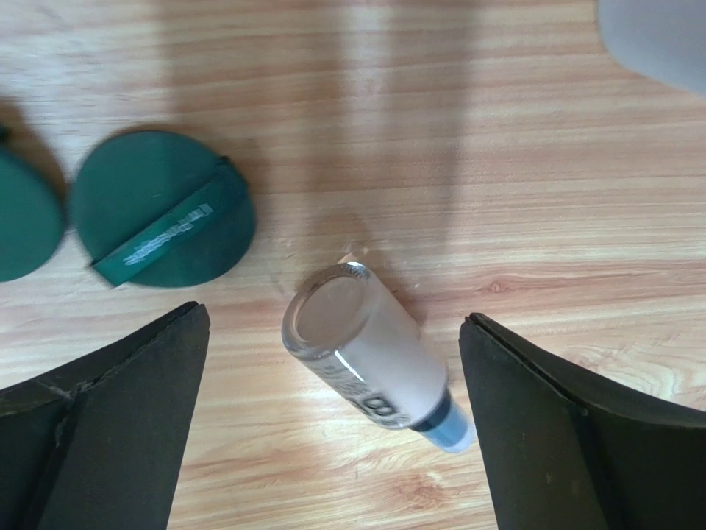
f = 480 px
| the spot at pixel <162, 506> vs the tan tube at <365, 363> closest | the spot at pixel <162, 506> |
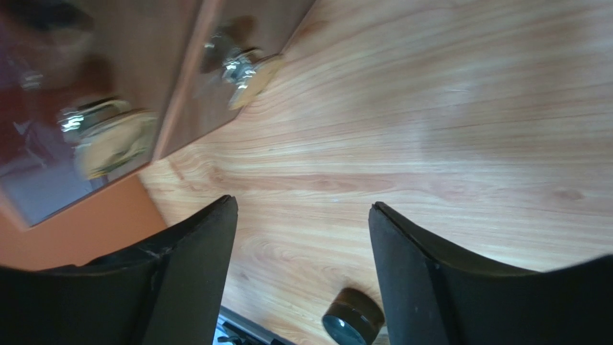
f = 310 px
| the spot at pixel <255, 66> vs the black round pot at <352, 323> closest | the spot at pixel <255, 66> |
